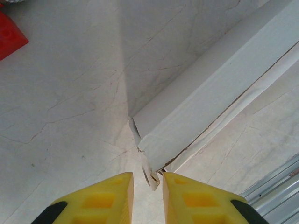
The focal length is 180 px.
- How far am I from the box at 220,89, measured at the fingertips, in inches?
- 3.1 inches
- sideways + vertical offset from gripper axis to the red block at 9,35
In inches, please.
- 5.7 inches to the left, 2.4 inches up
- How far in front of the end effector tip, along its axis, is the red block at 9,35, in inches?
- 5.4 inches
